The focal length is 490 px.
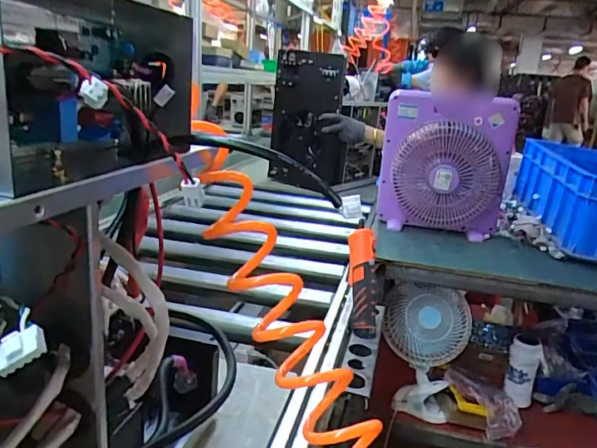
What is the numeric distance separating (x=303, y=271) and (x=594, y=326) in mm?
1010

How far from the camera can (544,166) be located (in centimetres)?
133.5

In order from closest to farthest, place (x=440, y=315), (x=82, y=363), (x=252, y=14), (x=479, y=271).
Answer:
1. (x=82, y=363)
2. (x=479, y=271)
3. (x=440, y=315)
4. (x=252, y=14)

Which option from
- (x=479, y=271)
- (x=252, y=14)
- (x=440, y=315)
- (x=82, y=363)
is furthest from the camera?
(x=252, y=14)

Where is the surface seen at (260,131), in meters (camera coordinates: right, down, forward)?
(-0.222, -0.545, 2.874)

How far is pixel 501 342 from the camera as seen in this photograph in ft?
4.511

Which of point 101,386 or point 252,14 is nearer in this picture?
point 101,386

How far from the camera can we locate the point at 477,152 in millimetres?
1151

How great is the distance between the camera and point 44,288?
31.9 centimetres

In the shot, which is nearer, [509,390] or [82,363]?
[82,363]

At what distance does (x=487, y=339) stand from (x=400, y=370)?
0.321m

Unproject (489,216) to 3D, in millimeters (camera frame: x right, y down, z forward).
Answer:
(485, -18, 1216)

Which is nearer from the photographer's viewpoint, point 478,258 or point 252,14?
point 478,258

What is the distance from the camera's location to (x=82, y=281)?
1.086 feet

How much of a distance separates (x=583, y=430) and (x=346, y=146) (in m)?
1.051

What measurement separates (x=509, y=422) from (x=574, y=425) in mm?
205

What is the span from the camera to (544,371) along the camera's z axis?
1276mm

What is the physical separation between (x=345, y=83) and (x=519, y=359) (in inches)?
38.47

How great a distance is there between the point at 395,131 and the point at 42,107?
970mm

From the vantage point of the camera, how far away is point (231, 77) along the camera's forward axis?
1901 mm

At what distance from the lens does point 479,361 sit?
1.383 m

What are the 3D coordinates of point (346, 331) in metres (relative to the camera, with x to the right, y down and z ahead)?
(0.081, 0.179, 0.809)

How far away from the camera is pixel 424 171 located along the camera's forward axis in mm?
1176
